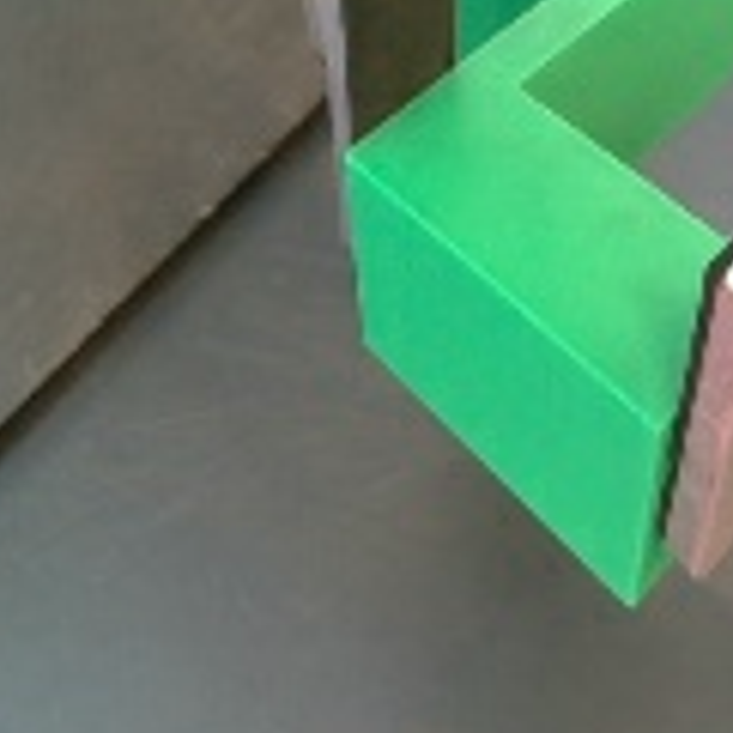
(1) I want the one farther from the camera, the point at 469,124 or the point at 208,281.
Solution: The point at 208,281
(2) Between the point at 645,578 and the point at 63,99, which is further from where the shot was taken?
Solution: The point at 63,99
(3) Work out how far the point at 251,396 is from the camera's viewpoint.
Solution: 26.2 cm
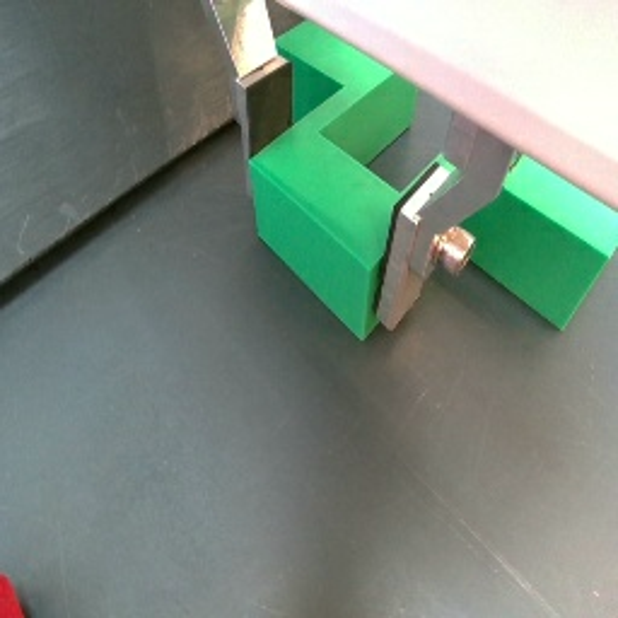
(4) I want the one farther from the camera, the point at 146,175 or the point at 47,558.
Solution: The point at 146,175
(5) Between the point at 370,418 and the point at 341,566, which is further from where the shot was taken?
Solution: The point at 370,418
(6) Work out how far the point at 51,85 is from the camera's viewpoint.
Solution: 15.8 cm
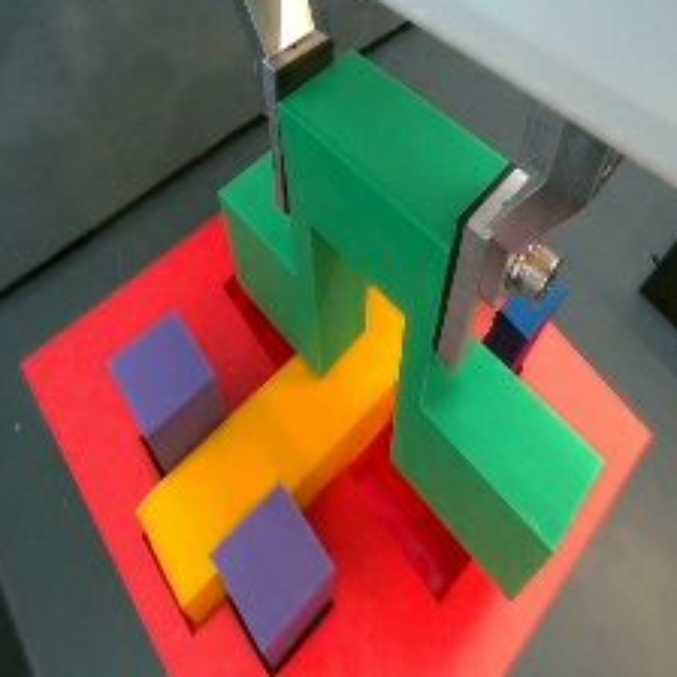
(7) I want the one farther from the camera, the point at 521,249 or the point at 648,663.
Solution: The point at 648,663
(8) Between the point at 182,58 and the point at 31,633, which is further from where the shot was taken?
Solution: The point at 182,58
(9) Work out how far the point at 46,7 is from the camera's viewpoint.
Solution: 30.1 cm
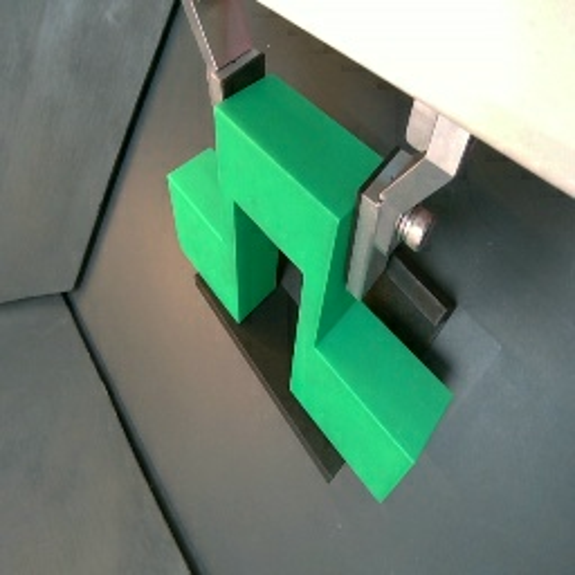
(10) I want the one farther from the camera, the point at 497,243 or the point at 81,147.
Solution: The point at 81,147
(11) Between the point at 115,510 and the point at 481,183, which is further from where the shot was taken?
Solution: The point at 115,510
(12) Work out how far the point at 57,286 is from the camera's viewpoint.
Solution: 34.5 cm
